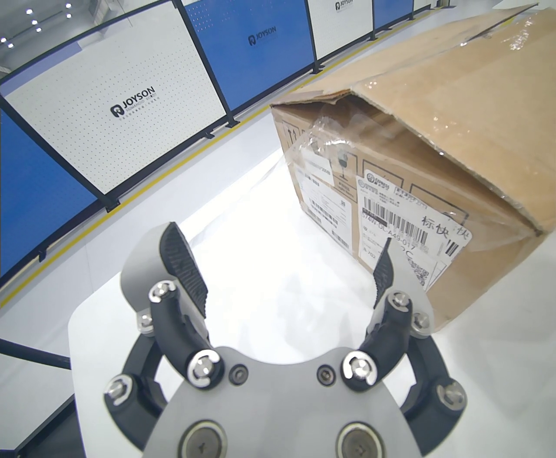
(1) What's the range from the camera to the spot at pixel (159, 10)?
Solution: 1525 millimetres.
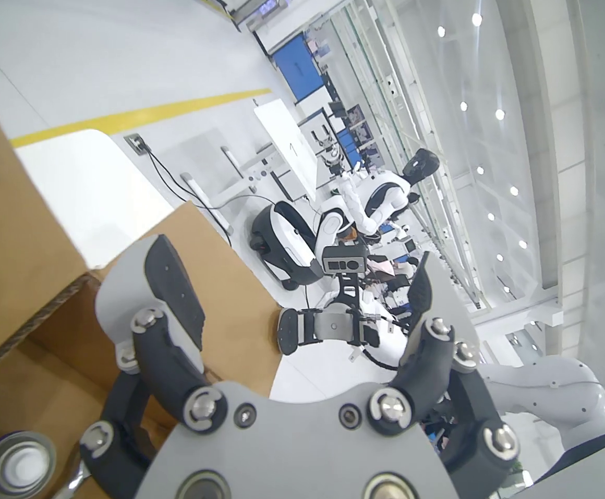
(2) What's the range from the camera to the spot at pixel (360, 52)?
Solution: 6208 millimetres.
